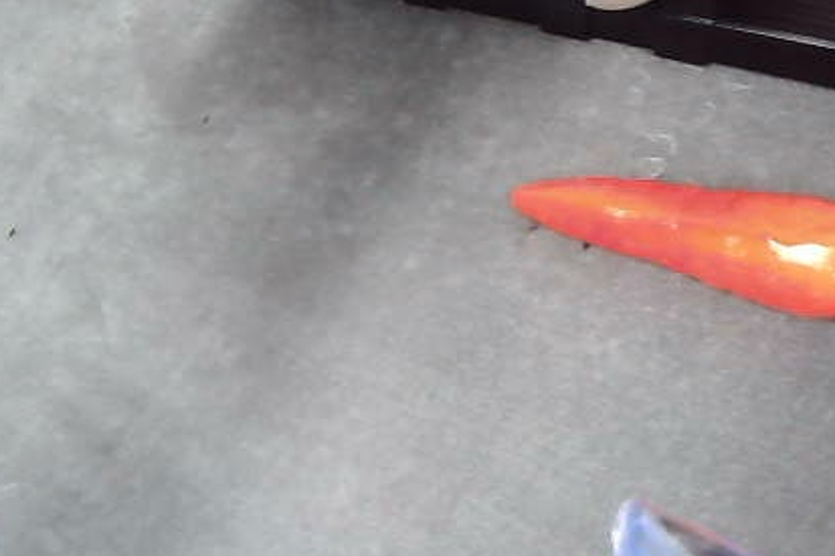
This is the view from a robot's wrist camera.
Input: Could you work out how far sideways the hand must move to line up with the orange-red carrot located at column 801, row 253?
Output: right by 17.0 centimeters
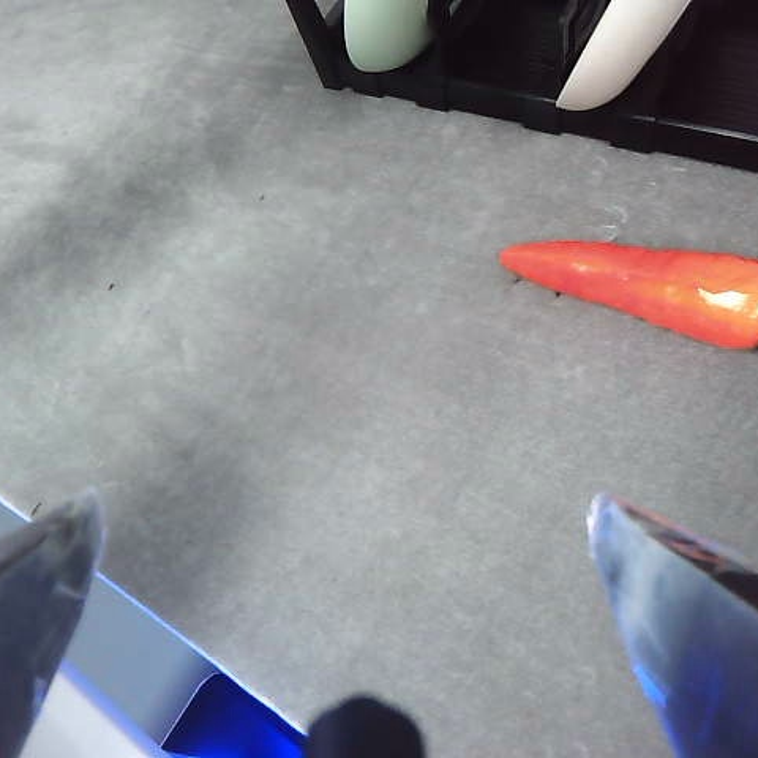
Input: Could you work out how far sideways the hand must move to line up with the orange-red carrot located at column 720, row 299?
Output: right by 16.5 centimeters
